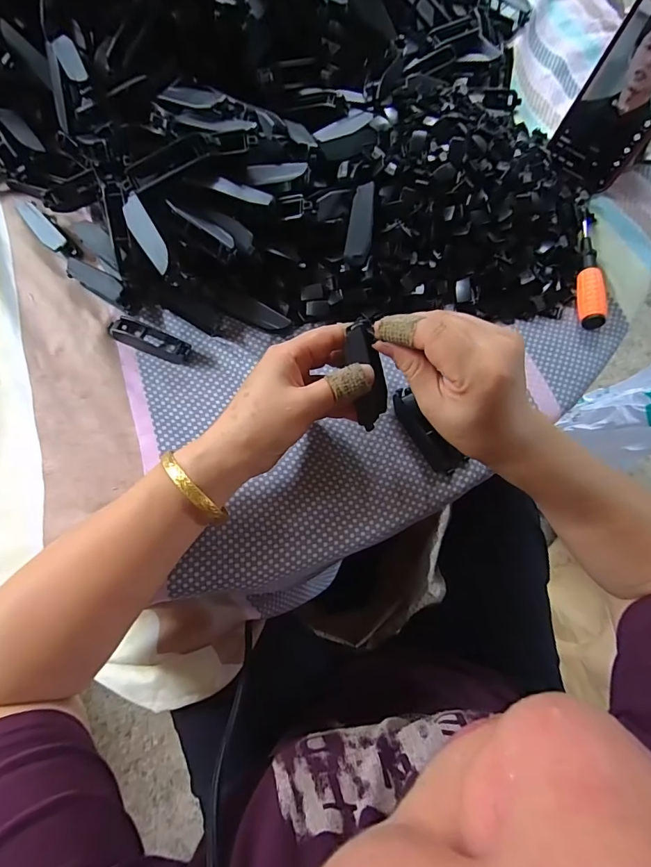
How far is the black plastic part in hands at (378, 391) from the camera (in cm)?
28.0
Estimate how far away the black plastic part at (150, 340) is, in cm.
34.6
